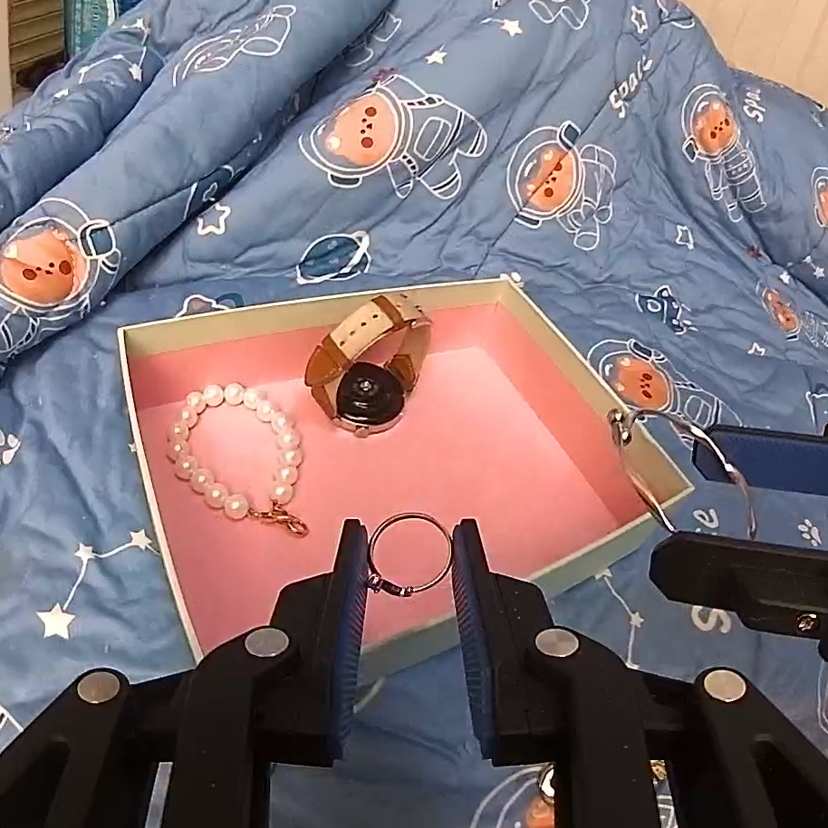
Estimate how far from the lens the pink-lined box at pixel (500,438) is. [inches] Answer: 10.8 inches.
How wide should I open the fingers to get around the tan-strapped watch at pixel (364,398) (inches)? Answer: 2.4 inches.
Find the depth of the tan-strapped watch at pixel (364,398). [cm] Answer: 25.7 centimeters.
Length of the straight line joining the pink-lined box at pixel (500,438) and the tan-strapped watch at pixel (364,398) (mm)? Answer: 71 millimeters.
